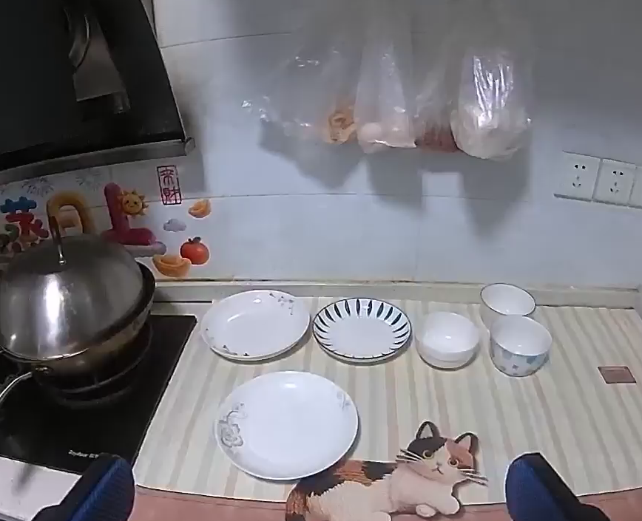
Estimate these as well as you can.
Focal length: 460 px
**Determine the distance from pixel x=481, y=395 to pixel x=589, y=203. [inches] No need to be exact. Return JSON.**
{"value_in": 17}

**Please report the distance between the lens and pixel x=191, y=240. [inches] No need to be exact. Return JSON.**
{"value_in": 35}

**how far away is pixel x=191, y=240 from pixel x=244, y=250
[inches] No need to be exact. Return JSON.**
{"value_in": 4}

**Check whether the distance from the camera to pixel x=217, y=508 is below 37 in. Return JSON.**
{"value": true}

